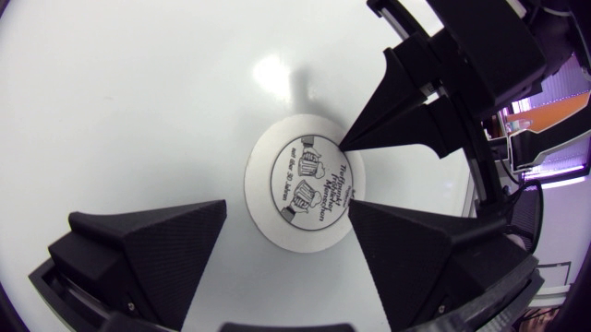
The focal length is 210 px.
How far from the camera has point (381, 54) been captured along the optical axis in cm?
21.4

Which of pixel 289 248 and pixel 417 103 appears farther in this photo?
pixel 289 248

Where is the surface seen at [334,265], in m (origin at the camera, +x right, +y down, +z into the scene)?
(0.040, 0.093, 0.149)

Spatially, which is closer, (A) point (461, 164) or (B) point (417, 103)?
(B) point (417, 103)

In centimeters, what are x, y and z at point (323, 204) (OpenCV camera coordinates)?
(2.9, 4.1, 15.2)

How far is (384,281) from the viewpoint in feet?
0.23

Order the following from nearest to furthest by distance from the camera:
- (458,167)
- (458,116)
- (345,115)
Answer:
(458,116)
(345,115)
(458,167)

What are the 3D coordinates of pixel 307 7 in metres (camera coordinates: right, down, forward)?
(0.023, -0.146, 0.179)

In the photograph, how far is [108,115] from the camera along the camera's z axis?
0.10 meters

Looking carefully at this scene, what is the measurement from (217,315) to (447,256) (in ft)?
0.47

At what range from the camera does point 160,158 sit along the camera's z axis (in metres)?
0.11

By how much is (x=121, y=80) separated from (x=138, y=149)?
51 mm

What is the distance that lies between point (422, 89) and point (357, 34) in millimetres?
144

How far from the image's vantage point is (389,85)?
10.8 cm

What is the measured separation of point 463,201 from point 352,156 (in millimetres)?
304

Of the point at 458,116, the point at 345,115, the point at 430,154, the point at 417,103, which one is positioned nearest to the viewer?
the point at 458,116

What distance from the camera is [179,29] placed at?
4.92 inches

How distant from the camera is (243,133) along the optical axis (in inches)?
5.33

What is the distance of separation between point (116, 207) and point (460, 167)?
0.46 m

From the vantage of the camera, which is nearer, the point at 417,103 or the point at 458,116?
the point at 458,116

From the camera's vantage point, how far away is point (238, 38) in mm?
143

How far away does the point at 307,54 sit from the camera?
0.550ft

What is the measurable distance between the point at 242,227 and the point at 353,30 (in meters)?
0.22
